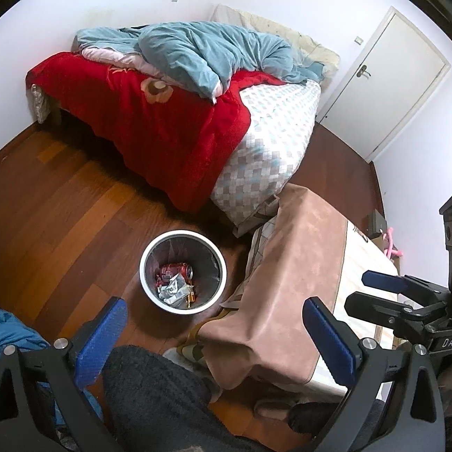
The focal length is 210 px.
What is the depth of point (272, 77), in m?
1.10
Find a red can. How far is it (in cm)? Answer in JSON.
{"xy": [177, 268], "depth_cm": 72.9}
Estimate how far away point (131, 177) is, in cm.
101.0
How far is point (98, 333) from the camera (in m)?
0.08
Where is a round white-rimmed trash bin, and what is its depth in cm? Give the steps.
Pixel: (216, 257)
Edges: (142, 255), (223, 290)
Size in the image = √((223 − 142)² + (290 − 255)²) = 88 px
Actual size ≈ 25.1 cm
Depth = focal length × actual size ÷ size in the image = 210 × 25.1 ÷ 88 = 59.9 cm
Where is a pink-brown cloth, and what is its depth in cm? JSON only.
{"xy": [296, 278], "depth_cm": 48.8}
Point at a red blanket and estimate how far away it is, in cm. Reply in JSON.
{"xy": [156, 115], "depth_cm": 65.9}
